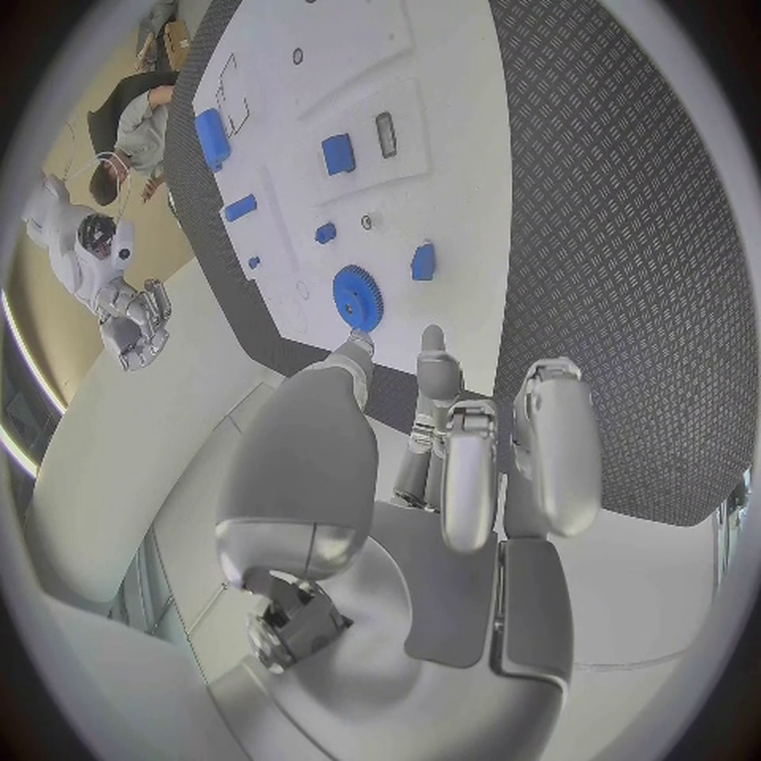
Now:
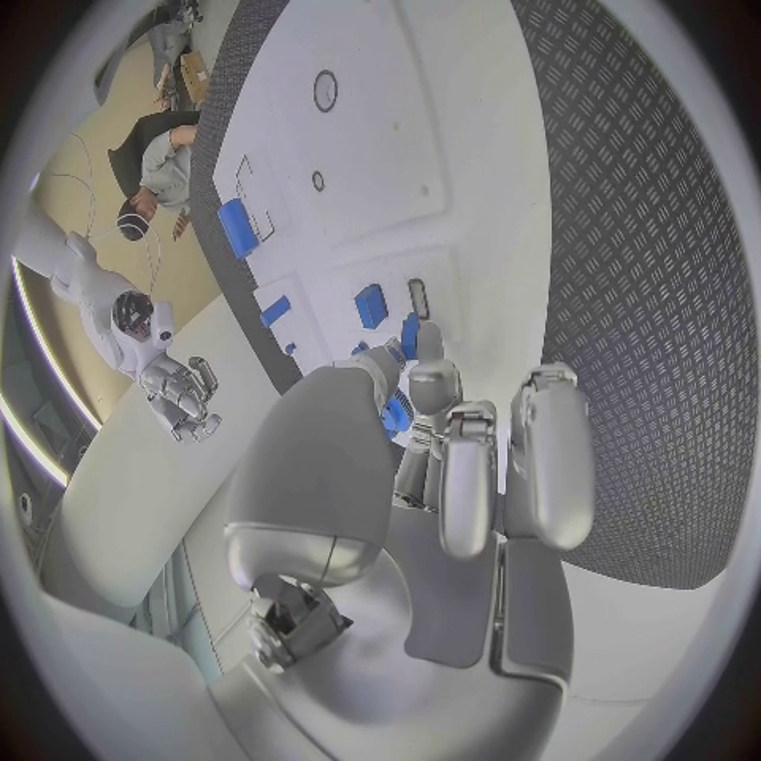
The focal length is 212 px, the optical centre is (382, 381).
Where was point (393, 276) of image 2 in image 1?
[362, 120]
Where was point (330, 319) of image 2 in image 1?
[296, 204]
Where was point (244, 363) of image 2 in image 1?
[213, 335]
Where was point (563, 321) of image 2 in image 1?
[530, 137]
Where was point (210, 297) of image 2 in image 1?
[178, 265]
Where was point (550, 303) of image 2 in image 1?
[515, 122]
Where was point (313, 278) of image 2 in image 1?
[282, 161]
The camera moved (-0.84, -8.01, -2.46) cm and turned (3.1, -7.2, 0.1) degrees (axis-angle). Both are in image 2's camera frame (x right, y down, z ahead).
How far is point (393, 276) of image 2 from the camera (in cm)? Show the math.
Match in image 1: (362, 120)
Lens distortion: too large to triangulate
Depth by eye ≈ 13.6 cm
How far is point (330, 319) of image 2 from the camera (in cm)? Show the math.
Match in image 1: (296, 204)
Lens distortion: too large to triangulate
Depth by eye ≈ 21.8 cm
